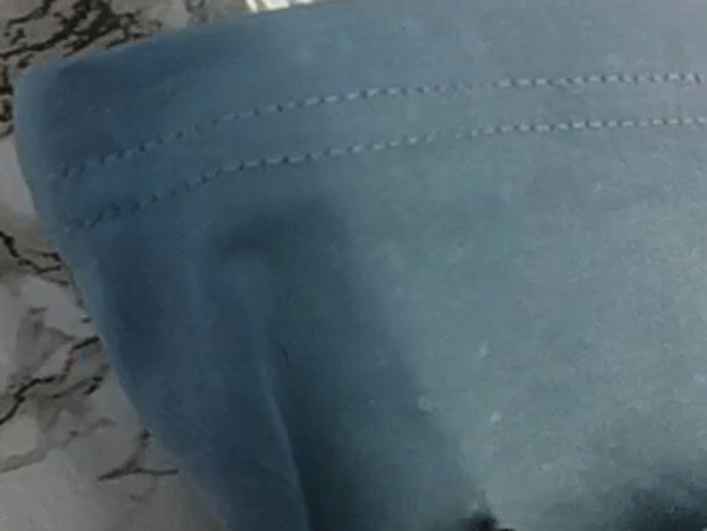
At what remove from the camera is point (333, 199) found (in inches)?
3.50

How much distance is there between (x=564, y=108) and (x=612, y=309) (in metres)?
0.028

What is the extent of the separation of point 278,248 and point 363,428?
0.083 ft

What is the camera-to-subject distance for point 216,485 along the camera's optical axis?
0.090 metres

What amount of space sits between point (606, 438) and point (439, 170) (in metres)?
0.045

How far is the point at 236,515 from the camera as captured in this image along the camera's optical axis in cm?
9.0

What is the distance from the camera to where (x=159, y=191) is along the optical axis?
0.087 meters

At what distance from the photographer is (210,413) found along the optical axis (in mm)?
89

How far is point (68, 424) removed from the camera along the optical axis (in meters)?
0.095

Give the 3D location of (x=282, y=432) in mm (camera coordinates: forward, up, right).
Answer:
(89, -21, -9)

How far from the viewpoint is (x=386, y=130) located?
0.292ft

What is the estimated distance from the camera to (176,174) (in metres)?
0.087

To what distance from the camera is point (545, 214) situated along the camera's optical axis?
92 mm

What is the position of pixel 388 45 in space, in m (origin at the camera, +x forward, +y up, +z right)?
(0.089, 0.028, 0.004)

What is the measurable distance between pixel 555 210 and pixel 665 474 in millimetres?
43

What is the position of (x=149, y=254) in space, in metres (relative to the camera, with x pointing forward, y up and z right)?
(0.087, 0.001, -0.026)

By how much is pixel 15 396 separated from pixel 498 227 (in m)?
0.071

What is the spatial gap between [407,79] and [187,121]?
0.094 feet
